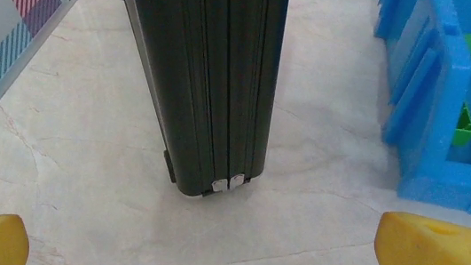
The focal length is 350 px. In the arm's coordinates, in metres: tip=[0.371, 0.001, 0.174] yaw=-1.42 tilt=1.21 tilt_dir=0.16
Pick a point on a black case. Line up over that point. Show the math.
Black case: at (211, 38)
Spot straight below the gripper: below the picture
Error right in the picture: about 0.006 m
Error up in the picture: about 0.078 m
Picture right, in the arm's axes = (cos(yaw), sin(yaw)) = (cos(-1.42), sin(-1.42)) = (0.150, -0.989)
Picture up, in the arm's axes = (-sin(yaw), cos(yaw)) = (0.989, 0.150)
Move = error right * picture right + error up * picture up = 0.006 * (0.150, -0.989) + 0.078 * (0.989, 0.150) = (0.078, 0.006) m
Goal = tip + move = (0.371, 0.001) + (0.078, 0.006) = (0.449, 0.007) m
Distance to move = sqrt(0.078^2 + 0.006^2) = 0.078 m
Lined up before the move (within 0.02 m)? 0.078 >= 0.02, so no
